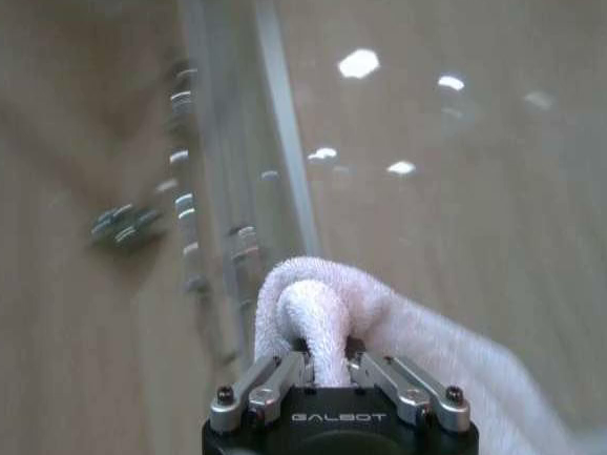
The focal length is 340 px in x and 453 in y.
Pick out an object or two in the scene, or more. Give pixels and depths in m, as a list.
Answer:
- towel [333,306]: 0.187 m

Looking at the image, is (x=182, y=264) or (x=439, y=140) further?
(x=182, y=264)

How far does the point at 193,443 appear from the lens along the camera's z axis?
1265mm

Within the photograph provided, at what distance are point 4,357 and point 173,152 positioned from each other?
0.775 metres

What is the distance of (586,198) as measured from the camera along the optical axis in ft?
2.887

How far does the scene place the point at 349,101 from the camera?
3.915 ft

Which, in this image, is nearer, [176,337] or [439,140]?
[439,140]

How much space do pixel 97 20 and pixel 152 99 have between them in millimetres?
441

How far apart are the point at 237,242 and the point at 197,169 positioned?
319 mm

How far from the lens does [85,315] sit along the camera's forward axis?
1.293m

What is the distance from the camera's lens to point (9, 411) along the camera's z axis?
1020mm

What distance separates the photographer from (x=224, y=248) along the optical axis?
1.353 m

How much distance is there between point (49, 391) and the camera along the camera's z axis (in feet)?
3.683

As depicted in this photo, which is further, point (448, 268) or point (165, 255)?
point (165, 255)

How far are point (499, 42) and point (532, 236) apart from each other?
44.7 cm

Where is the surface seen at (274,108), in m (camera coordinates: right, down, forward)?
(-0.105, -0.330, 1.270)

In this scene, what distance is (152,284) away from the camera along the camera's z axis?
57.35 inches

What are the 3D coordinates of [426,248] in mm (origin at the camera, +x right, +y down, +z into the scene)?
(380, 48, 1035)
